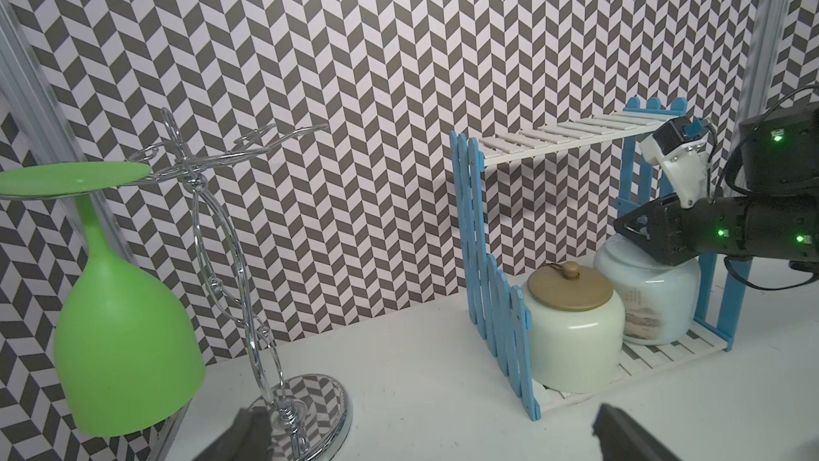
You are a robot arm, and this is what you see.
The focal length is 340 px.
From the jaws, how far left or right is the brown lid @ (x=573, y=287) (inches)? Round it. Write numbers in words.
Right by seven inches
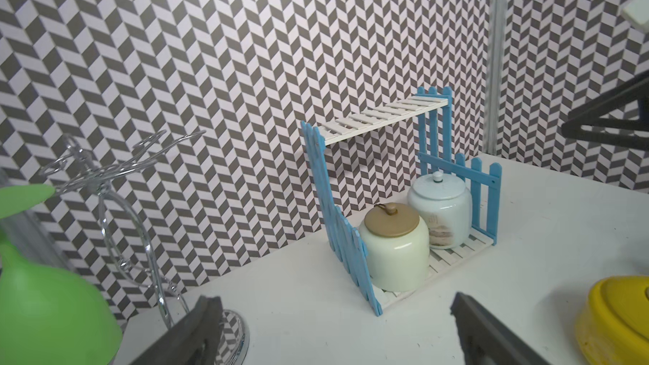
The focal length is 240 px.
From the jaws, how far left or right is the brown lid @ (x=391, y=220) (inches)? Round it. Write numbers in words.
Right by five inches
